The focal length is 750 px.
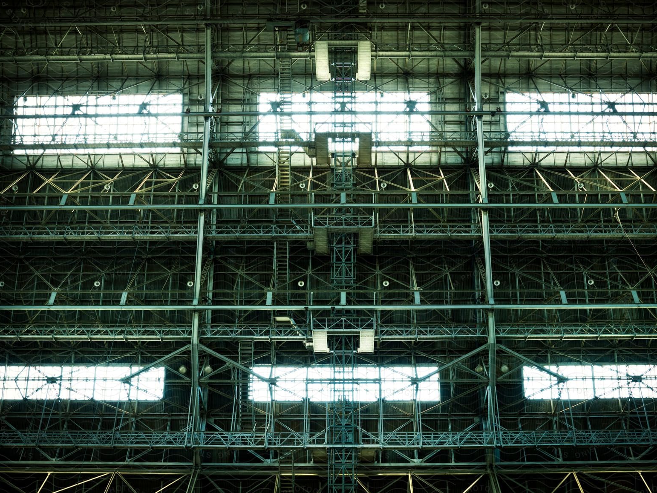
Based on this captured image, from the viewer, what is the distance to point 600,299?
96.7 ft

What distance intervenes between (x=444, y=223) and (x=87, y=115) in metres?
14.1

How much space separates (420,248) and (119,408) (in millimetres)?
12854

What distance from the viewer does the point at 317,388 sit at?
1092 inches

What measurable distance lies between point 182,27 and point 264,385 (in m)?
14.6

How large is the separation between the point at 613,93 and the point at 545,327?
10896 millimetres

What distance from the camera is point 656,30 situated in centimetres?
3054

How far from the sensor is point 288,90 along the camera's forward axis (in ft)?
101

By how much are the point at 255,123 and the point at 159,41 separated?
207 inches

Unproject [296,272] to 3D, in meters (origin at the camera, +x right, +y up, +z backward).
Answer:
(-1.24, -1.00, -29.45)

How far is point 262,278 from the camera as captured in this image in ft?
96.7

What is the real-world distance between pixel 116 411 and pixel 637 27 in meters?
25.6

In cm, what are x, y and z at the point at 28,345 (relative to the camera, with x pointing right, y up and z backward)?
(-1149, -380, -2914)

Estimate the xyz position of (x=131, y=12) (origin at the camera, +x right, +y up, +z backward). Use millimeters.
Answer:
(-7993, 9475, -30957)

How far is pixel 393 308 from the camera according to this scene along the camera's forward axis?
1010 inches

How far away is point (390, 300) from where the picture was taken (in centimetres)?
2949

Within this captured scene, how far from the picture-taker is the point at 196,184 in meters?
30.6

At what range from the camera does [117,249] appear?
29967mm
